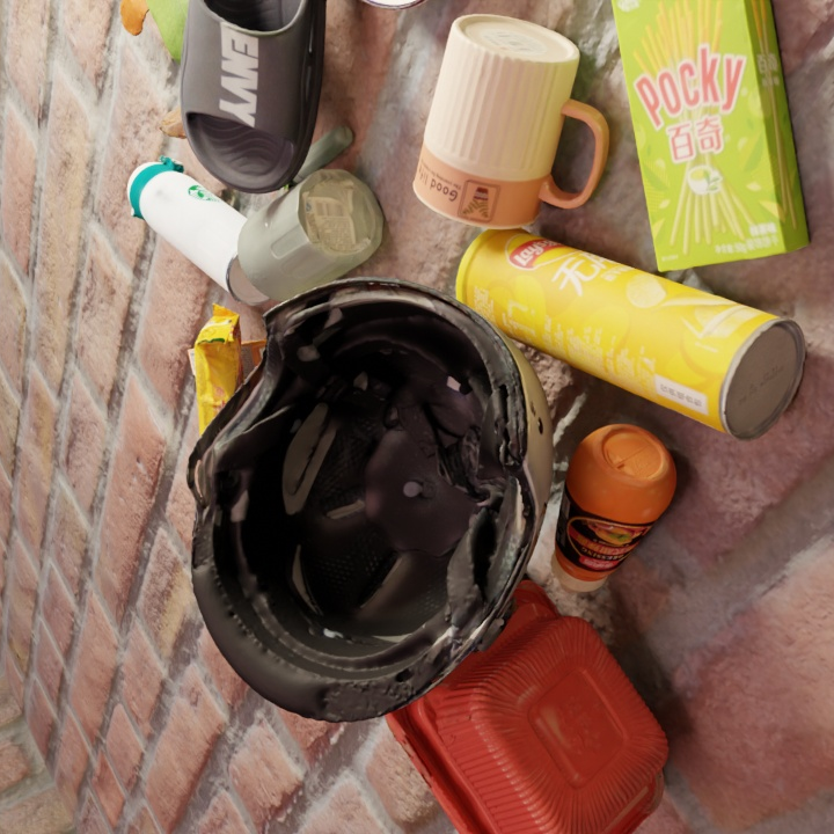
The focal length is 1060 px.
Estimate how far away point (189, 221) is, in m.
0.99
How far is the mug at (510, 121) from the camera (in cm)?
65.2
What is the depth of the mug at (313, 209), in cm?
86.6
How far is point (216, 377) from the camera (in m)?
0.99
